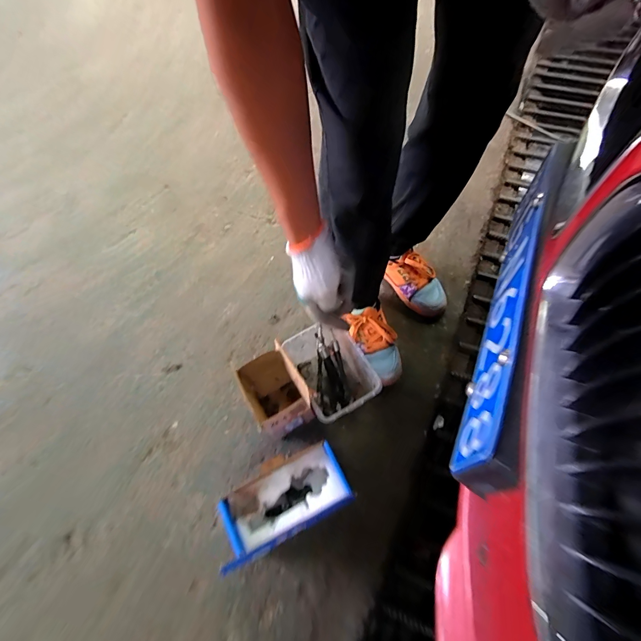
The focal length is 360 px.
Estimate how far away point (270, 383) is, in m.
0.758
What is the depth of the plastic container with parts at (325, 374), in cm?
84.1
